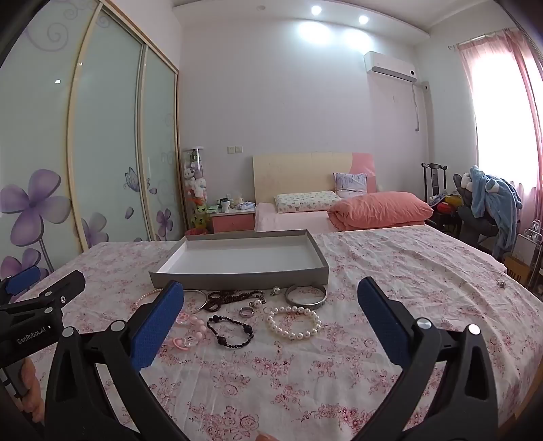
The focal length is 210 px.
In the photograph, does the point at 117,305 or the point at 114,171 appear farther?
the point at 114,171

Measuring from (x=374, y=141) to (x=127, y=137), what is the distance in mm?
2715

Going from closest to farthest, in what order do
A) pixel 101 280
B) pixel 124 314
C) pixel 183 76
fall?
pixel 124 314 < pixel 101 280 < pixel 183 76

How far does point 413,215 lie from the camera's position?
1191mm

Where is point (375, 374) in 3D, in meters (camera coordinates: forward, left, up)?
(0.155, -0.110, -0.164)

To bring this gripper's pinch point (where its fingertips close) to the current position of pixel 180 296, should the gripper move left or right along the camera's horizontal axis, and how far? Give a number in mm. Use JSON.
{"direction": "left", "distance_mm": 48}

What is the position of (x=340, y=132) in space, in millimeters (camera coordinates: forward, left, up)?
(2302, -843, 1075)

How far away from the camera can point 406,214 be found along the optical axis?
119.5cm

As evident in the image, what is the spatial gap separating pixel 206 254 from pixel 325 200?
5.542ft

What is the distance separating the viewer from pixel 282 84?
212.1cm

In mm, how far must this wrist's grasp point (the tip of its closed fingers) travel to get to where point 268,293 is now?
220

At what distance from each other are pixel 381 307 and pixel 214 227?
216.7 centimetres

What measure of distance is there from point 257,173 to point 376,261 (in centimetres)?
203.8

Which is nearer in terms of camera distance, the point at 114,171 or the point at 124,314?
the point at 124,314

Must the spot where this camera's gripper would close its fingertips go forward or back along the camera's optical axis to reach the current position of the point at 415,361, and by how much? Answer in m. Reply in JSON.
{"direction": "back", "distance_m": 0.088}

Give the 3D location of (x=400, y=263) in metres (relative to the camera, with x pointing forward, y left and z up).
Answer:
(0.374, -0.272, -0.091)

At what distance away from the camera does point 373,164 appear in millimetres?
2339

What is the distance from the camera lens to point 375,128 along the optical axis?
2302 millimetres

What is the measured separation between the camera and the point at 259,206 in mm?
2268

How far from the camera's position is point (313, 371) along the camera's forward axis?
17.7cm

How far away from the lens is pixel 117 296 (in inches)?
11.90

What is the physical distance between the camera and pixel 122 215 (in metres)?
1.225

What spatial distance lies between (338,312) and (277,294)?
105mm

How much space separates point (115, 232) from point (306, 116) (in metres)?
2.262

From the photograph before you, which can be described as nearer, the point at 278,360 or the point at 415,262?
the point at 278,360

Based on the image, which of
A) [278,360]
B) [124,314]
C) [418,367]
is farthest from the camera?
[124,314]

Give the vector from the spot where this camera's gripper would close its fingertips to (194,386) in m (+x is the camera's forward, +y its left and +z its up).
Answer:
(0.027, 0.081, -0.138)
